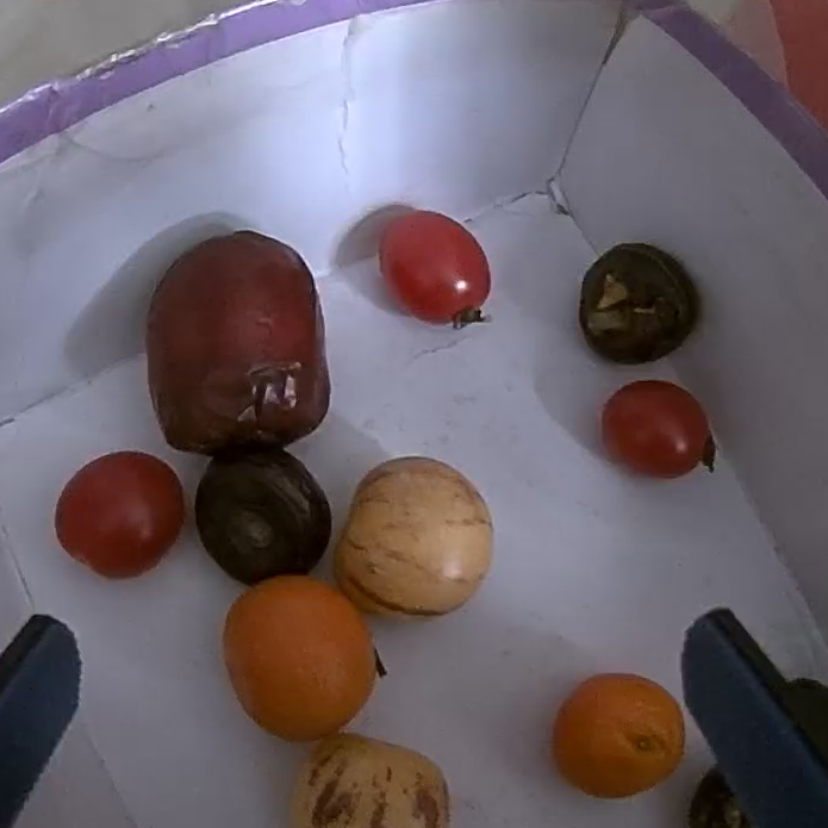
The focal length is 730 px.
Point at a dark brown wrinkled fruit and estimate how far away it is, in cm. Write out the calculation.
Position in the image: (237, 338)
Edge pixels: (223, 236), (245, 448)
Size in pixels = √((245 - 223)² + (448 - 236)²) = 213 px
Actual size ≈ 5.7 cm
Depth = focal length · actual size / size in pixels = 730 · 5.7 / 213 = 19.5 cm
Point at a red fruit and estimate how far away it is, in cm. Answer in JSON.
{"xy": [118, 511], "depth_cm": 18.6}
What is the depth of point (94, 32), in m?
0.865
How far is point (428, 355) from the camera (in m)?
0.237
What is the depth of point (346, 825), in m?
0.151
